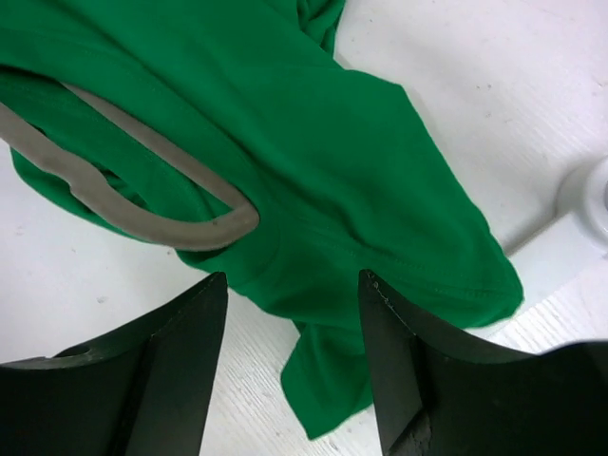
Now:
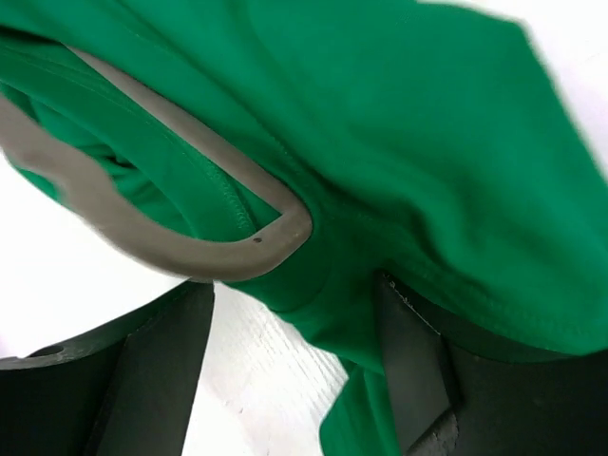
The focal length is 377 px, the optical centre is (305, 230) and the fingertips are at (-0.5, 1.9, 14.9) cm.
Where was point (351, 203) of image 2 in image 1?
[288, 202]
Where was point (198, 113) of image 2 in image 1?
[172, 137]
